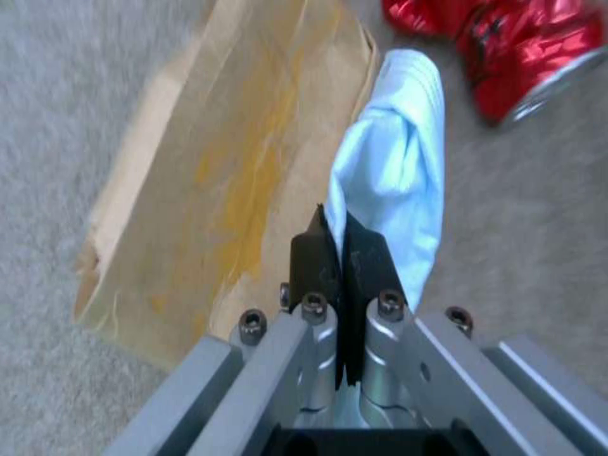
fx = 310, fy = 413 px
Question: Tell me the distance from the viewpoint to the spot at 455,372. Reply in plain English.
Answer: The camera's distance to the spot at 455,372 comes out to 6.8 centimeters.

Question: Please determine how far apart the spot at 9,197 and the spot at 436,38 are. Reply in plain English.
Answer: The direct distance between the spot at 9,197 and the spot at 436,38 works out to 29.9 centimeters.

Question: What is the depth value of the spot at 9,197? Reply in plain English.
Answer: The z-distance from the camera to the spot at 9,197 is 20.7 centimeters.

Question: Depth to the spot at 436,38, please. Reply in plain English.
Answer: The spot at 436,38 has a depth from the camera of 20.9 centimeters.

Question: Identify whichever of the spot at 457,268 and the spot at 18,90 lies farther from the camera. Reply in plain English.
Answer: From the camera's viewpoint, the farther of the spot at 457,268 and the spot at 18,90 is the spot at 18,90.

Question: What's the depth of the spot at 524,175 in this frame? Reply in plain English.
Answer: Measured from the camera, the spot at 524,175 is 19.2 centimeters away.

